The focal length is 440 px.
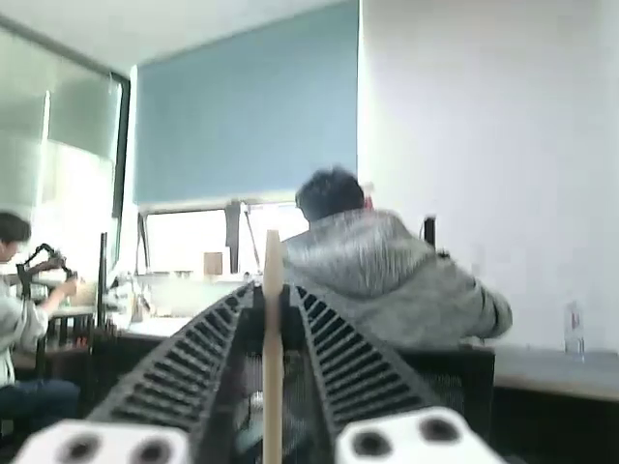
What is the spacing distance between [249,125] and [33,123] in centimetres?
142.0

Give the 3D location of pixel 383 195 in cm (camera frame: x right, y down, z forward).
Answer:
(35.1, -12.9, 193.2)

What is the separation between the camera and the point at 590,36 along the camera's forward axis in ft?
5.188

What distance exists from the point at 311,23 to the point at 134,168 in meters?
1.540

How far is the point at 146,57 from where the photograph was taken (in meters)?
3.017

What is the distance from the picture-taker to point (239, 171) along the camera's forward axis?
2.504m

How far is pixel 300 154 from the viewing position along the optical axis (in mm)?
2282

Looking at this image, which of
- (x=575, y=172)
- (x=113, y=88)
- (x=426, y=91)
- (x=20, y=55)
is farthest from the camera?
(x=113, y=88)

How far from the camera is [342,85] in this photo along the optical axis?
218.9 centimetres

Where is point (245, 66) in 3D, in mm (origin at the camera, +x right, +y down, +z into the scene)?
(-341, -927, 2568)

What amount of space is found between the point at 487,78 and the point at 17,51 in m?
2.752

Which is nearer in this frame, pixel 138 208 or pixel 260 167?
pixel 260 167

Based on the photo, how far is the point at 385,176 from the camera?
6.373 ft

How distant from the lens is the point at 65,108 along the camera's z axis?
292.9cm

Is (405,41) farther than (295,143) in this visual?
No

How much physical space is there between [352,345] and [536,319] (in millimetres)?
1705

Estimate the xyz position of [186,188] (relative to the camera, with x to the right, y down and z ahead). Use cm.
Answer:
(-72.9, -23.0, 273.1)

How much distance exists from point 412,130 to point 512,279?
0.736 meters

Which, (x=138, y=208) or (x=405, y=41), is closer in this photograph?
(x=405, y=41)

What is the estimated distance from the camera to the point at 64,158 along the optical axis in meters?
2.888

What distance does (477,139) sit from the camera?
175.3 cm

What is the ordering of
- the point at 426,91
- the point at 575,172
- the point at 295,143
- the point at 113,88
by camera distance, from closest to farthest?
the point at 575,172 < the point at 426,91 < the point at 295,143 < the point at 113,88

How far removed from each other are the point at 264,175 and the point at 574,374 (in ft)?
5.476
